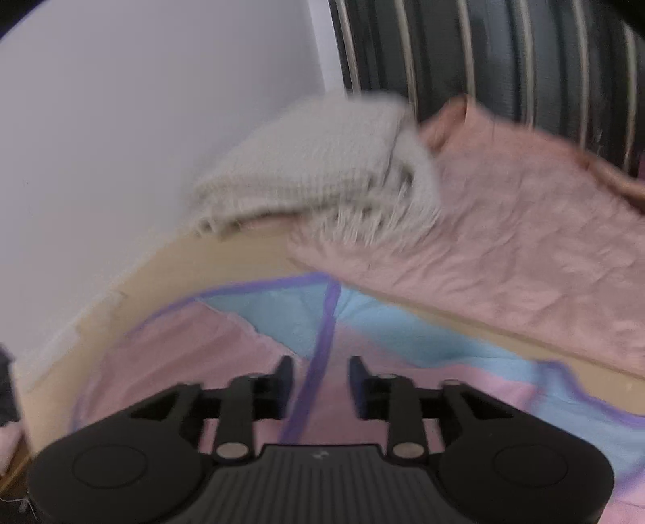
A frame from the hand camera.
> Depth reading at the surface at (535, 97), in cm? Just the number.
45.8
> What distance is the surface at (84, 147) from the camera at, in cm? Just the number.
30.5
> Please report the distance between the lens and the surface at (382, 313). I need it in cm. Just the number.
25.9
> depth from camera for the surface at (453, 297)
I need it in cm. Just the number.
25.7
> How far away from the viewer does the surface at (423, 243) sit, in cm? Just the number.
33.8
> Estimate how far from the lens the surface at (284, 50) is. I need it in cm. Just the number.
64.6
